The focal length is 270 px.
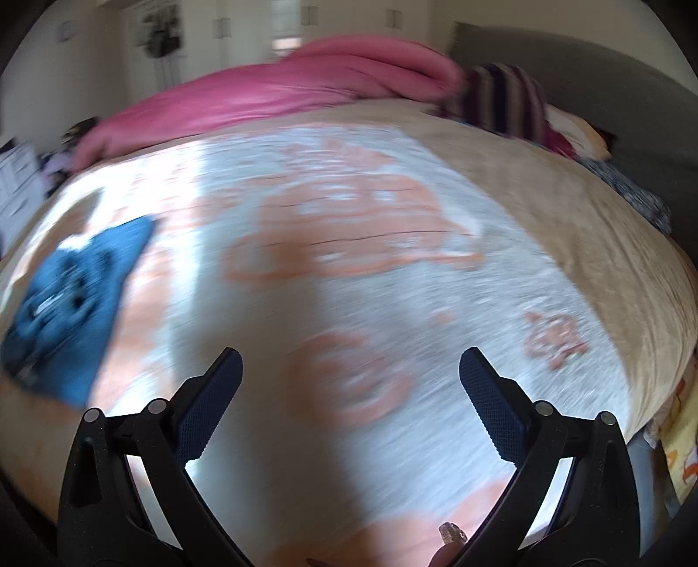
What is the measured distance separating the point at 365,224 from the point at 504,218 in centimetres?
17.4

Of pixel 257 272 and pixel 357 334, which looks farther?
pixel 257 272

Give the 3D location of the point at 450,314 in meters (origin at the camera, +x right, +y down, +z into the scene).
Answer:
(0.071, 0.025, 0.179)

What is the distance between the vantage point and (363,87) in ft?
2.777

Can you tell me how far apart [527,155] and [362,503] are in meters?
0.726

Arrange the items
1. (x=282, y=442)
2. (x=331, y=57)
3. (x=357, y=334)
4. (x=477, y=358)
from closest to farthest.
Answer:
(x=477, y=358) → (x=282, y=442) → (x=357, y=334) → (x=331, y=57)

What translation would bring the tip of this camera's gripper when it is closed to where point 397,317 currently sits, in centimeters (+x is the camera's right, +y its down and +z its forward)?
(3.1, -1.0, 4.9)

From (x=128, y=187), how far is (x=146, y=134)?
0.380 metres

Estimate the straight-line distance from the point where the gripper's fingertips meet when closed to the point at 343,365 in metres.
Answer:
0.030

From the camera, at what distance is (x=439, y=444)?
0.388 feet

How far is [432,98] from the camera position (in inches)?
35.23

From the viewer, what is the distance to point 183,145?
0.519 m

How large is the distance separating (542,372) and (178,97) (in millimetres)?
1068

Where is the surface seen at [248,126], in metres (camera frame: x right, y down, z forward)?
(-0.268, -0.406, 0.598)

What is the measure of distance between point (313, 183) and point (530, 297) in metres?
0.275

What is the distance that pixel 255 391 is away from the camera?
0.143 meters

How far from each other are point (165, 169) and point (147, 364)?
443 millimetres

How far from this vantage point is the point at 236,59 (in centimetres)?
169.1

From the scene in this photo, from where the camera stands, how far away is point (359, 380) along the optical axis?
147 mm

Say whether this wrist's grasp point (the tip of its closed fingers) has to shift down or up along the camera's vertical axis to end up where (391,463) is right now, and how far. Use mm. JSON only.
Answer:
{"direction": "down", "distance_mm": 58}

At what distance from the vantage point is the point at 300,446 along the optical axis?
0.395ft

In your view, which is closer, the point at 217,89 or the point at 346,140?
the point at 346,140

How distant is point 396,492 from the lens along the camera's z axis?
10.2 cm

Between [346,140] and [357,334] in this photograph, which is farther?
[346,140]

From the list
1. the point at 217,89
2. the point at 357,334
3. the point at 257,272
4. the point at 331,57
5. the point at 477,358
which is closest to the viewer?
the point at 477,358

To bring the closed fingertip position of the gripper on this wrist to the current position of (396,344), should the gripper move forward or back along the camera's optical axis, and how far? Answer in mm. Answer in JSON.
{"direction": "forward", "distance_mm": 34}

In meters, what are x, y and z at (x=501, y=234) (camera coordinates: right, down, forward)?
(0.164, -0.047, 0.255)
